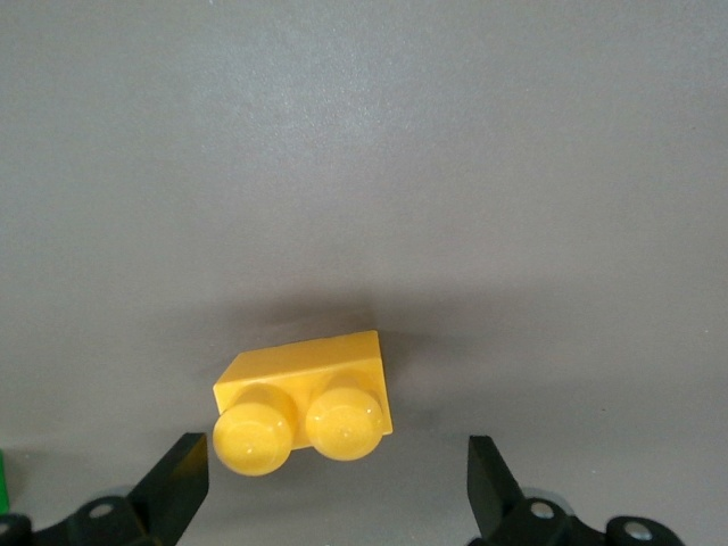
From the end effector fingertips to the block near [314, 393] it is 2.6 cm.
